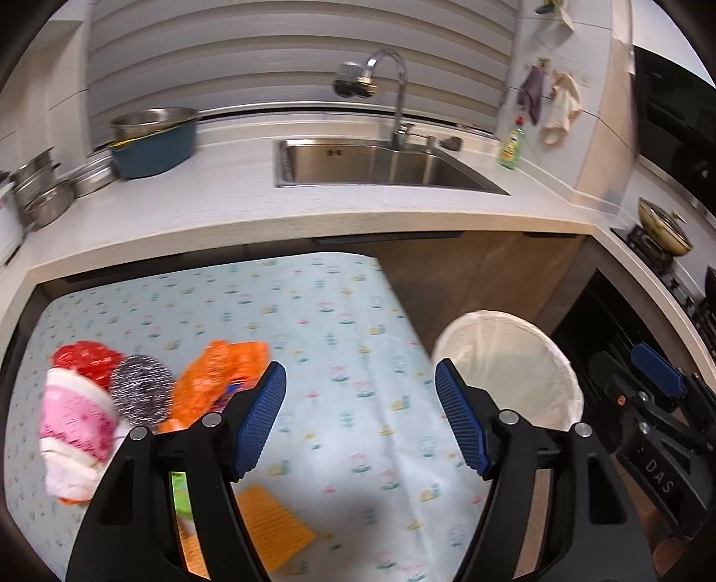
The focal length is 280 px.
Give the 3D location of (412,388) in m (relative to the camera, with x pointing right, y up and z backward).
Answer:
(0.056, -0.103, -0.273)

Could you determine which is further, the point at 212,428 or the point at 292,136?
the point at 292,136

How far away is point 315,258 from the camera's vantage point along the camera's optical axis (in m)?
0.420

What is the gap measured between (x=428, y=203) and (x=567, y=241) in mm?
562

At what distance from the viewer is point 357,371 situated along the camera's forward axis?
0.284 meters

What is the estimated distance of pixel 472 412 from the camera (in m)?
0.078

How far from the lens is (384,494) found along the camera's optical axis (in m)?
0.190

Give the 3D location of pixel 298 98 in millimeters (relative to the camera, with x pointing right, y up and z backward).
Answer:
(-200, 638, -737)

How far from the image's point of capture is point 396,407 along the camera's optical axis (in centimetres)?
25.5

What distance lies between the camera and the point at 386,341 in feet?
1.040

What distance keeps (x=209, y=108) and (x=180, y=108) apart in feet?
0.416

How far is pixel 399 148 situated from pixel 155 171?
73.0 centimetres

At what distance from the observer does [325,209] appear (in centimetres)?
40.6

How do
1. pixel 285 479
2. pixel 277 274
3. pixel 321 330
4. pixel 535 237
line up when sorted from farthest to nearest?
1. pixel 535 237
2. pixel 277 274
3. pixel 321 330
4. pixel 285 479

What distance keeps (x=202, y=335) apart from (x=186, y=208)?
0.774 ft

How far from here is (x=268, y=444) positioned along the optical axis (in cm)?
21.3

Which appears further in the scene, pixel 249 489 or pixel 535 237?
pixel 535 237

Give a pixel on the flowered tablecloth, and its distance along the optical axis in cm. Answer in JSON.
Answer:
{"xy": [313, 314], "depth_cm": 33.7}
